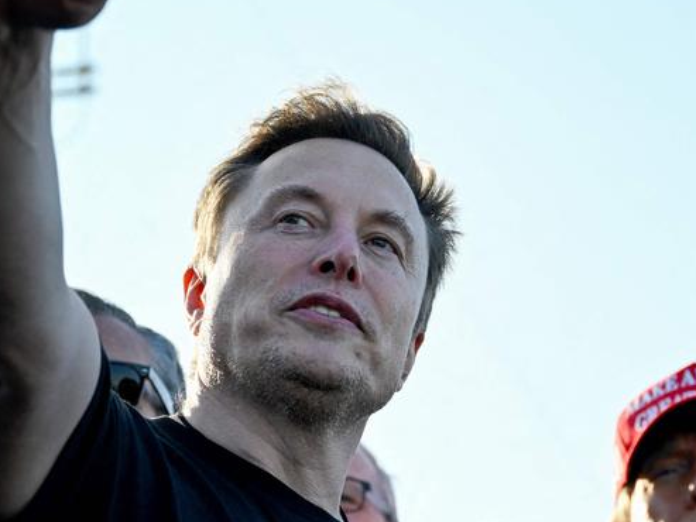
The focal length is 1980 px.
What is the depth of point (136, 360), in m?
4.074
